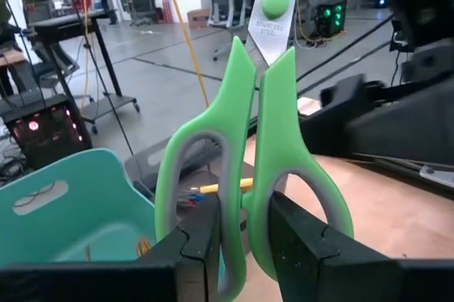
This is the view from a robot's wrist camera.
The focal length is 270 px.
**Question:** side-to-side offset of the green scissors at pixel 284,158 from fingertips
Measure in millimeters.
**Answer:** right: 15 millimeters

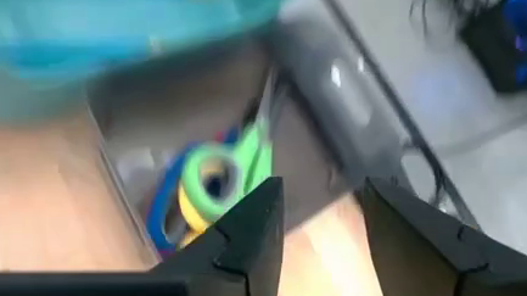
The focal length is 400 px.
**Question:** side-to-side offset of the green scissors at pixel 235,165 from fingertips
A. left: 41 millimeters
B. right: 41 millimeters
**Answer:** A

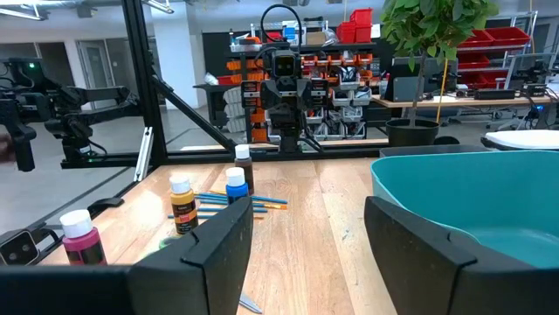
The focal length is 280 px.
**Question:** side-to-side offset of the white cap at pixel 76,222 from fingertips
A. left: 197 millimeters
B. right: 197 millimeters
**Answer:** A

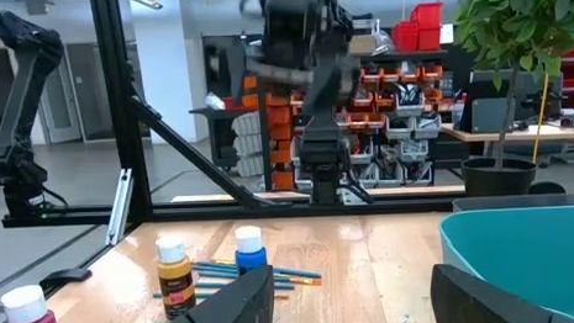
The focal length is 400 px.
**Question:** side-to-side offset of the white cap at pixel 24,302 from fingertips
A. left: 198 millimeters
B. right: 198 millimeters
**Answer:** A

